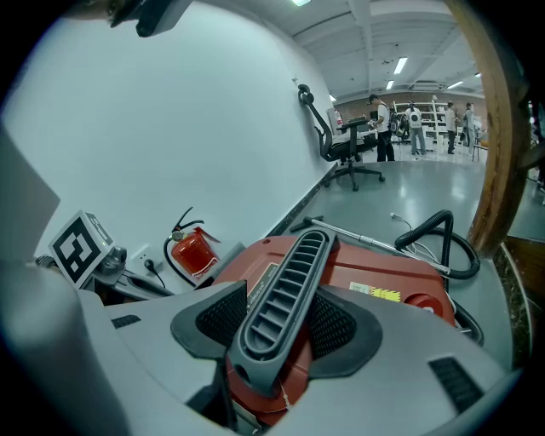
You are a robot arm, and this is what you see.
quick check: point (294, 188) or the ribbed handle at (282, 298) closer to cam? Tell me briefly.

The ribbed handle at (282, 298) is closer.

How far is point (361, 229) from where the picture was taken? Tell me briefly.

It's about 71.1cm away.

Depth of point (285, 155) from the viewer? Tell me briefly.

Its depth is about 93.6cm.

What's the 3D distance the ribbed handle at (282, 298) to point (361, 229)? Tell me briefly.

Just about 82.3cm.

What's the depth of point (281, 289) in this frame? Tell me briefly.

Looks like 9.4cm.

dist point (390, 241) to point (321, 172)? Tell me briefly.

Roughly 117.7cm.

